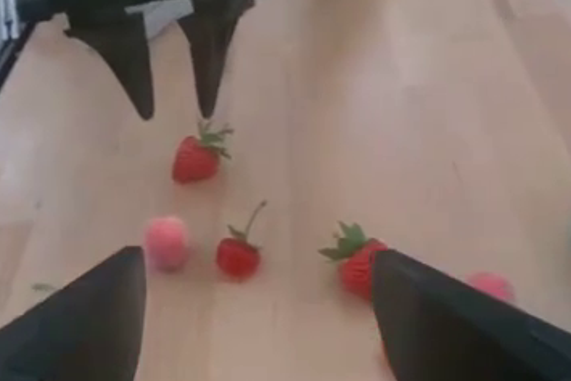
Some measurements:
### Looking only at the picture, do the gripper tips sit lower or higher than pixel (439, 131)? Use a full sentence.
The gripper tips are lower in the picture.

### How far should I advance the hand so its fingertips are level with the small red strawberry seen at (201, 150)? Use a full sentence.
Ignoring sideways offset, the small red strawberry seen at (201, 150) is ahead of the fingertips along the approach axis by 27.1 centimetres.

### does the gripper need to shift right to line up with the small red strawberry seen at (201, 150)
nope

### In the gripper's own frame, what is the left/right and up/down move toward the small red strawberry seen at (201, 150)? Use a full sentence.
The in-plane displacement from the gripper axis to the small red strawberry seen at (201, 150) amounts to 2.2 centimetres to the left and 4.9 centimetres down.

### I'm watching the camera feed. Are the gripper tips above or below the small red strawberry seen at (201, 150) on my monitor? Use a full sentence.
The gripper tips appear below the small red strawberry seen at (201, 150) in the picture.

